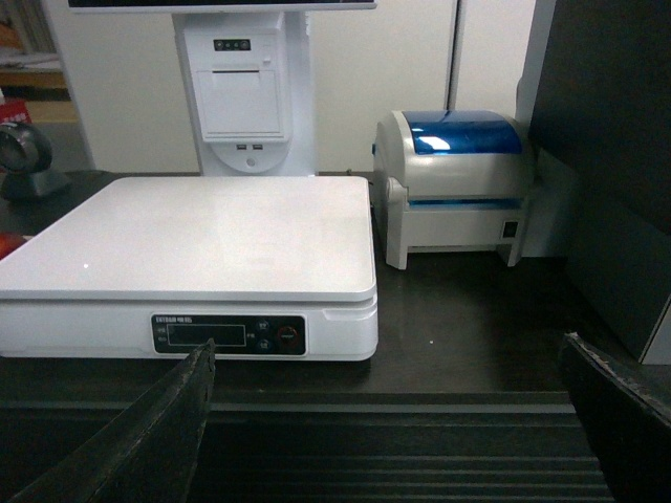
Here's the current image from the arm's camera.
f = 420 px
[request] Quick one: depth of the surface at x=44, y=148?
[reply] 74.5 centimetres
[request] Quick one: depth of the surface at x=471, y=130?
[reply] 48.7 centimetres
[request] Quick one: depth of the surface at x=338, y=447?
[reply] 40.1 centimetres
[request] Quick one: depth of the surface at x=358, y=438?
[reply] 39.3 centimetres
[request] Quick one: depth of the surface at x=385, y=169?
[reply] 52.9 centimetres
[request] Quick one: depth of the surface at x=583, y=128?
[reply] 37.0 centimetres
